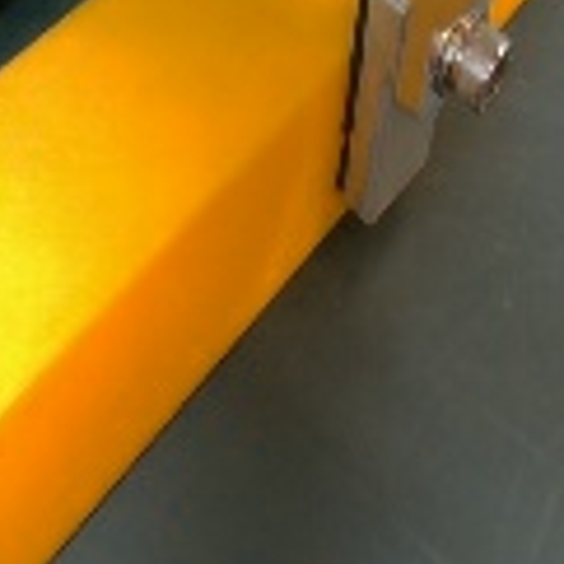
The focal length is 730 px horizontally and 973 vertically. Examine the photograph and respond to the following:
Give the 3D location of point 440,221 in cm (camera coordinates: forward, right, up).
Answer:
(14.9, 3.2, 0.9)

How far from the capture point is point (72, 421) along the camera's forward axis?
0.324ft

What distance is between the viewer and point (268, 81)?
0.11 m

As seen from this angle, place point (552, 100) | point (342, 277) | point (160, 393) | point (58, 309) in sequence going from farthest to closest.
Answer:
point (552, 100), point (342, 277), point (160, 393), point (58, 309)

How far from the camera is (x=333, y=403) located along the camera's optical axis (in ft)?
0.43

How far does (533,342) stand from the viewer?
139 millimetres

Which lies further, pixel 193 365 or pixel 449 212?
pixel 449 212

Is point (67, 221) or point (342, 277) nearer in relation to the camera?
point (67, 221)

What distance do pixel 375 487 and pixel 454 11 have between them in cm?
6.0

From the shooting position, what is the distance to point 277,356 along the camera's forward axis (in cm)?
13.5

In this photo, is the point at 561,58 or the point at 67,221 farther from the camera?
the point at 561,58

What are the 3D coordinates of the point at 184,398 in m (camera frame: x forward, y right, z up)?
(0.126, -0.017, -0.015)

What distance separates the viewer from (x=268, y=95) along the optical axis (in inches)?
4.35

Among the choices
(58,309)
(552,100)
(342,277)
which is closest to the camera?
(58,309)

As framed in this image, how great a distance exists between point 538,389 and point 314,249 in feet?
0.15

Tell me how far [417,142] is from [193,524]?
0.06 meters

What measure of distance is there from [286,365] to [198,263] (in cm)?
3.3

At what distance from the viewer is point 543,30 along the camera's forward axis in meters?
0.17

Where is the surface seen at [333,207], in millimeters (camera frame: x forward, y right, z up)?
(139, 10, 11)

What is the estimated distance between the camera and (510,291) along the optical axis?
14.3 cm

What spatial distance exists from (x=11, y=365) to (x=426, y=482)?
0.07 meters

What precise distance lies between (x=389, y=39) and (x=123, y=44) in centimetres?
4.1

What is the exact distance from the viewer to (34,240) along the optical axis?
9.6 cm
